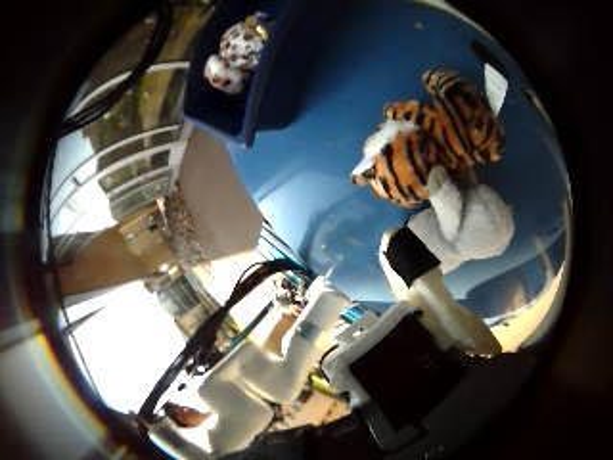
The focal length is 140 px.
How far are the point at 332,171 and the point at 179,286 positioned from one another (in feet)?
24.242

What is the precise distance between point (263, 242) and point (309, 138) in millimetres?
368

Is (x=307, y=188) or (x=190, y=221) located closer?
(x=307, y=188)

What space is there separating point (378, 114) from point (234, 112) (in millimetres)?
257

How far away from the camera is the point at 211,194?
2.006 m

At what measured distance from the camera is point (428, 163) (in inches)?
3.34

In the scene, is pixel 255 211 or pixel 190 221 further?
pixel 190 221

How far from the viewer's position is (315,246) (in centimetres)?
29.9

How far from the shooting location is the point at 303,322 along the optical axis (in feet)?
1.070

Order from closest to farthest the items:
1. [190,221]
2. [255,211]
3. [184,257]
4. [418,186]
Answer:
[418,186]
[255,211]
[190,221]
[184,257]

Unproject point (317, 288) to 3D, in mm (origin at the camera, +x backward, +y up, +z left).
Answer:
(-429, -193, -34)

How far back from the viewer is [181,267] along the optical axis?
435.4cm

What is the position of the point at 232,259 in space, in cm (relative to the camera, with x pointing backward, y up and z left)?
(-272.2, -67.8, 148.3)

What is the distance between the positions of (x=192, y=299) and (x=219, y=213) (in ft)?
18.429

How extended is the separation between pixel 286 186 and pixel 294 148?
0.237ft

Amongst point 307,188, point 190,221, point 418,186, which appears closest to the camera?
point 418,186

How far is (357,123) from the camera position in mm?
154

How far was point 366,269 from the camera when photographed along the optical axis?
0.835ft

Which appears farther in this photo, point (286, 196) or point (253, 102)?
point (286, 196)

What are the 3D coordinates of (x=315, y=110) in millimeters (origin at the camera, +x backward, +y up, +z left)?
(-170, 163, -13)

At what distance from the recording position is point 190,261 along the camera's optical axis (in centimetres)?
463.8

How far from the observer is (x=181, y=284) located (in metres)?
4.633

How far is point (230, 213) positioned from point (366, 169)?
6.930ft
